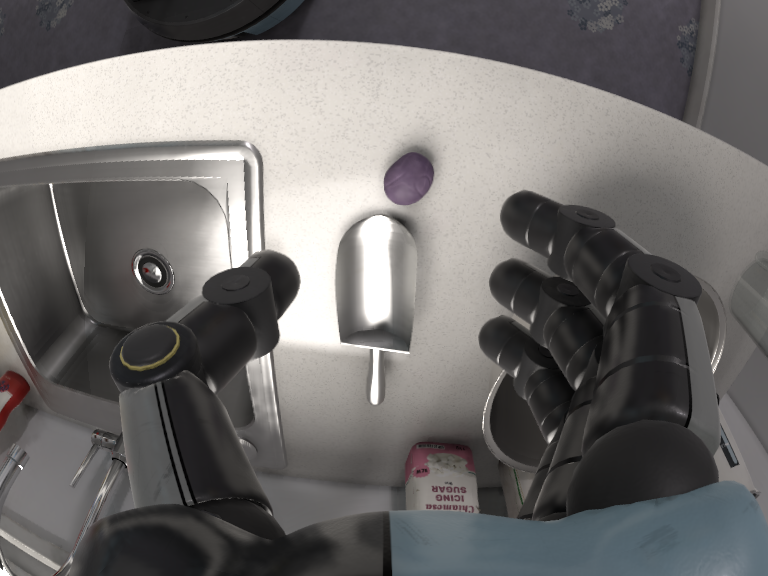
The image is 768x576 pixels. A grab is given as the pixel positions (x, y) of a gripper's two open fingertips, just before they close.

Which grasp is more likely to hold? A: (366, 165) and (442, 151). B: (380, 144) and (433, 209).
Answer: B

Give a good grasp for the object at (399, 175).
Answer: [[370, 183], [445, 171]]

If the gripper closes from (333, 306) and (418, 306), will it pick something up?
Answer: Yes

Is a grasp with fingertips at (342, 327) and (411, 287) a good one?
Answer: No

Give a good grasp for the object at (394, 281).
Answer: [[331, 312], [419, 315]]

